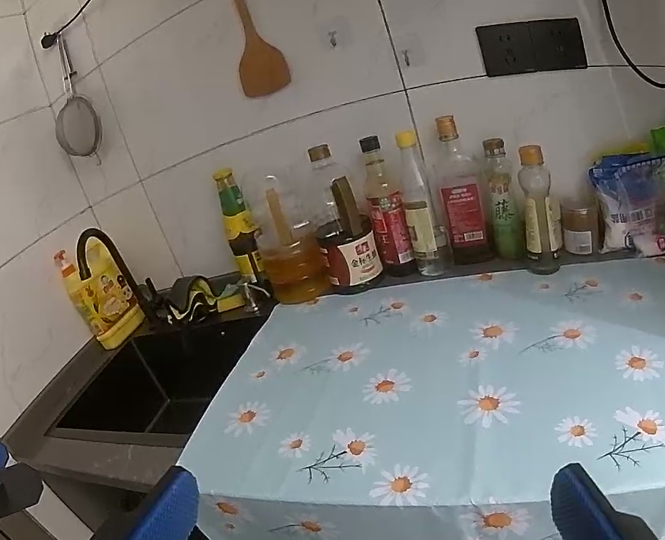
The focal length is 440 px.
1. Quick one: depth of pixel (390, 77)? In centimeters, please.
Somewhere near 69.0 centimeters.
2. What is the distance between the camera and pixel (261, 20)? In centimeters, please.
Depth: 69.6 centimeters.
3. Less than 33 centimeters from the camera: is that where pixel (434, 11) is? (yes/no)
no
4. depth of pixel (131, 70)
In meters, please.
About 0.800 meters from the camera.
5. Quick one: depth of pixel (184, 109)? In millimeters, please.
814 millimeters, roughly.
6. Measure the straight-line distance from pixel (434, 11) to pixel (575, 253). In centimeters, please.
Somewhere around 46.9 centimeters.
